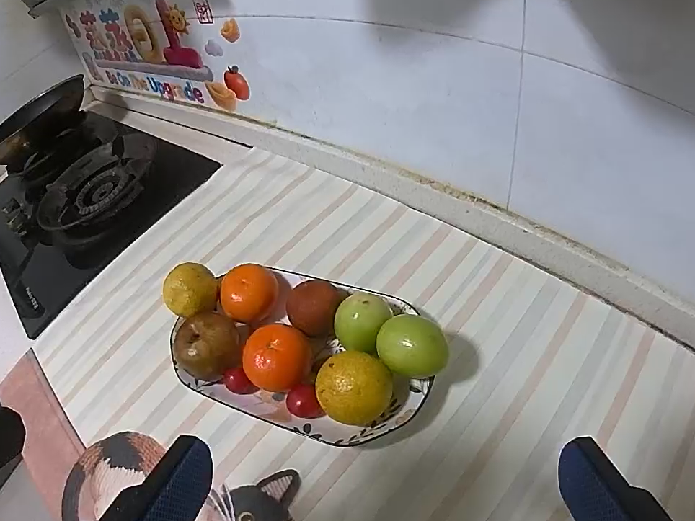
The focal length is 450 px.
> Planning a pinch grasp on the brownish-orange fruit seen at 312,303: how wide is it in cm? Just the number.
4.6
